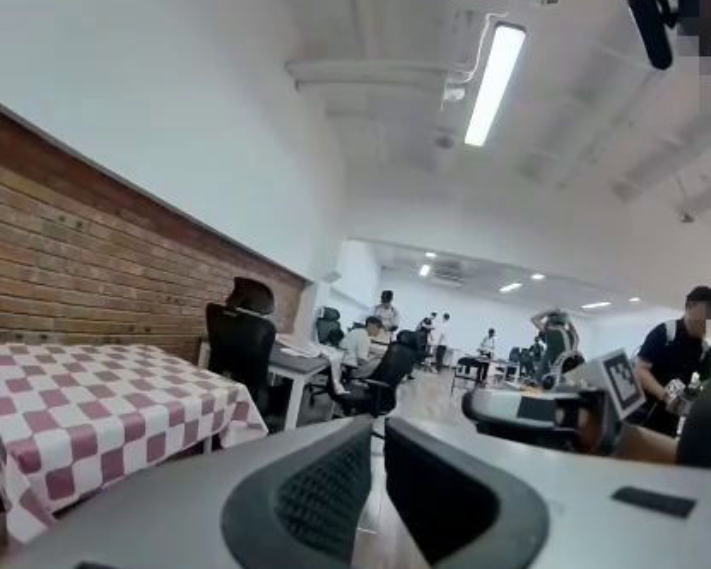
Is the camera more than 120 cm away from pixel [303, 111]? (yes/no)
yes

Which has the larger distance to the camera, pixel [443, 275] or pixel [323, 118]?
pixel [443, 275]

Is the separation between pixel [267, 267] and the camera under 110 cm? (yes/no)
no

